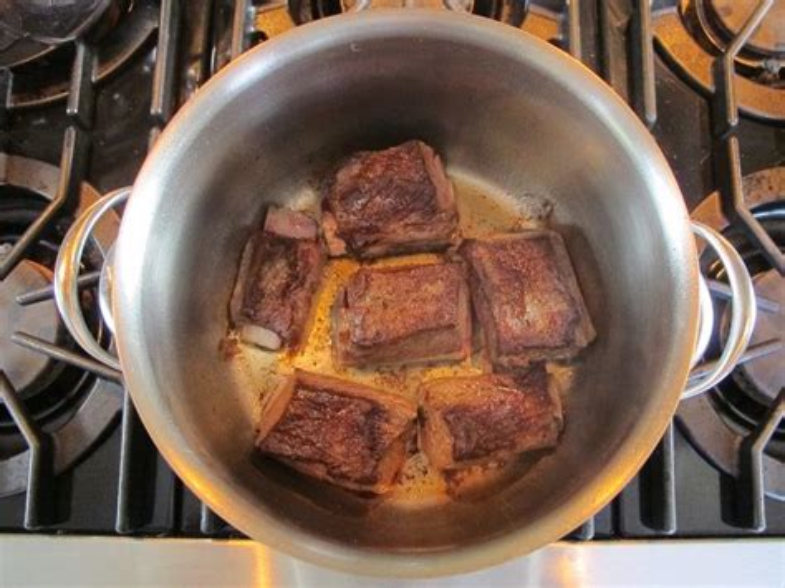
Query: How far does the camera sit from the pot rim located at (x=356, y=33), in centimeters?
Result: About 57.6 centimeters.
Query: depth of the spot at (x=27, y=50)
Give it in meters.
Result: About 0.638 meters.
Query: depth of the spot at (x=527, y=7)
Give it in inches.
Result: About 24.8 inches.
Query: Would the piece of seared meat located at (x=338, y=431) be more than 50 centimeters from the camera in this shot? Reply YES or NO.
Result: YES.
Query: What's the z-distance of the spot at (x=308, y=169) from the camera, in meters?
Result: About 0.661 meters.
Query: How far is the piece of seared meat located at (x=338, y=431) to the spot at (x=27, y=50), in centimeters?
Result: About 27.2 centimeters.
